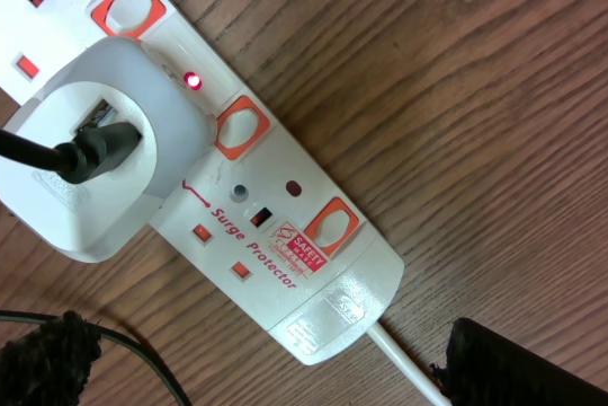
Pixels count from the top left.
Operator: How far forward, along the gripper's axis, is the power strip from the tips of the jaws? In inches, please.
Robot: 2.2 in
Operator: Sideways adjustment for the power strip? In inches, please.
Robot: 0.2 in left
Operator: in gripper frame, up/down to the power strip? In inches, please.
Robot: 0.2 in up
